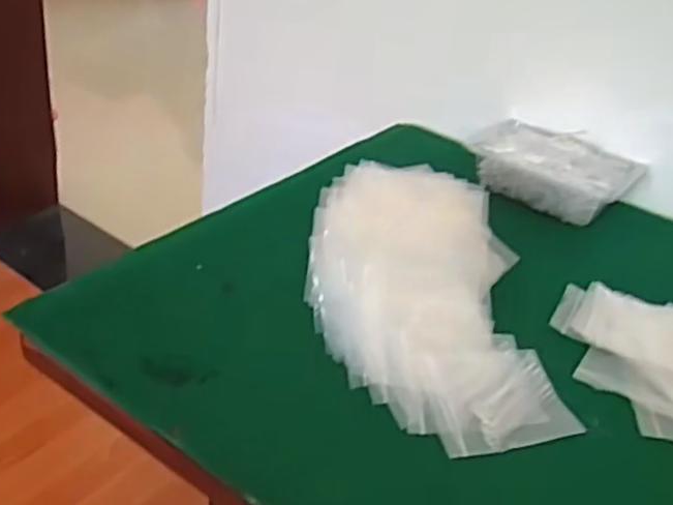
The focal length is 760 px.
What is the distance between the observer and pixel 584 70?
2.979ft

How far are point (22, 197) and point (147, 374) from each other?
1.557 meters

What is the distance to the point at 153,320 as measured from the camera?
61.5 cm

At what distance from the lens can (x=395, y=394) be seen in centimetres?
54.5

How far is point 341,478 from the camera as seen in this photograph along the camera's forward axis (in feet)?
1.643

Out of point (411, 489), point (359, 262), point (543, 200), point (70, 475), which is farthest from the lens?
point (70, 475)

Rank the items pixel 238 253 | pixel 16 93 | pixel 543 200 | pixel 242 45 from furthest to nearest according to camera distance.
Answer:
pixel 16 93 → pixel 242 45 → pixel 543 200 → pixel 238 253

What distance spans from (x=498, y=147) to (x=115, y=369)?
0.497m

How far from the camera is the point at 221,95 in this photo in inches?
46.57

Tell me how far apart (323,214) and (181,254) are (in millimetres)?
143

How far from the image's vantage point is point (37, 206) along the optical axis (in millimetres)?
2008

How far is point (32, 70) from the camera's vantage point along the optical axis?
6.092 feet

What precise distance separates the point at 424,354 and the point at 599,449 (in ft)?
0.465

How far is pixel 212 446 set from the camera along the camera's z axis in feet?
1.690

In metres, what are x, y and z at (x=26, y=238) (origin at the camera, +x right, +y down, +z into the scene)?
(-0.831, -0.037, 2.001)

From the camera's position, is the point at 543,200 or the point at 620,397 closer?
the point at 620,397

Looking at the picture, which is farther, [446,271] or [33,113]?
[33,113]

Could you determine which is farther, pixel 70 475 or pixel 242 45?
pixel 70 475

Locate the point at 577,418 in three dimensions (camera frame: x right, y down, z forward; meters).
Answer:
(0.182, 0.126, 0.578)

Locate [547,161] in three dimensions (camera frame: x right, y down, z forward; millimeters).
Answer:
(230, -99, 829)

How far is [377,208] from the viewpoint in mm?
641

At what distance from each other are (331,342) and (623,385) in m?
0.235

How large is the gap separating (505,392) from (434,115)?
21.31 inches
